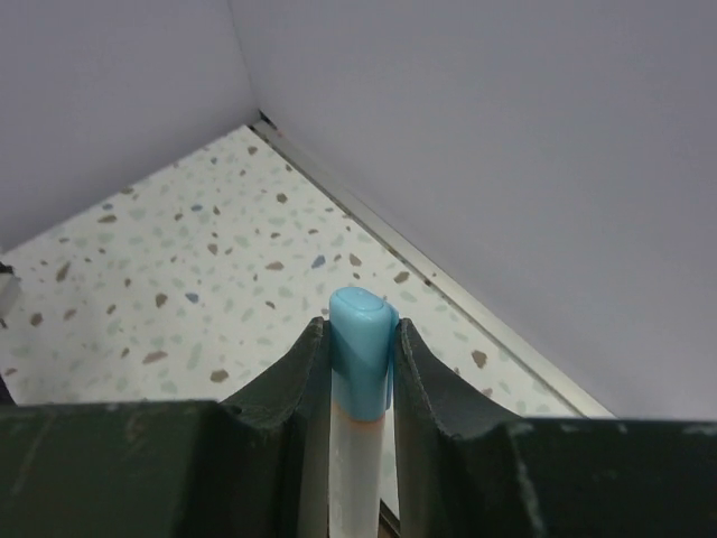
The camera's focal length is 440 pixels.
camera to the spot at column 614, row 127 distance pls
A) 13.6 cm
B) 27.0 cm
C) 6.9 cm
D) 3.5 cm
B
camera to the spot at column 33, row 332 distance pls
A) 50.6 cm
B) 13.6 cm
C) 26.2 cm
A
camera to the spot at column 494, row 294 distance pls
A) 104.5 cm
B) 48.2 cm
B
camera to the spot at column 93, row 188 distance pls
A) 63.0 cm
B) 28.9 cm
A
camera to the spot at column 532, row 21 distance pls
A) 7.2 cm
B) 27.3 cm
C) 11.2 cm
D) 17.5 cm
B
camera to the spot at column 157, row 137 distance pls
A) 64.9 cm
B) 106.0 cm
A
